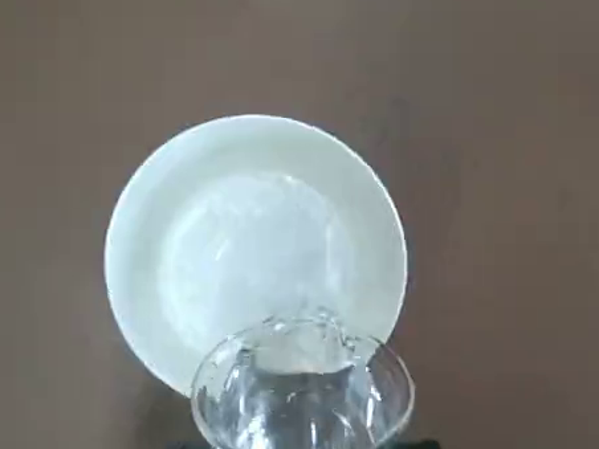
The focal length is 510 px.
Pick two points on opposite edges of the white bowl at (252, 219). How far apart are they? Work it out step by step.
Physical size ≈ 11.9 cm
Edge pixels: (106, 282), (392, 204)
Apparent size = √((392 - 106)² + (282 - 204)²) = 296 px
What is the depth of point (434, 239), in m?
0.265
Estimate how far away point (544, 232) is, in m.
0.277
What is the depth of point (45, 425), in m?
0.227
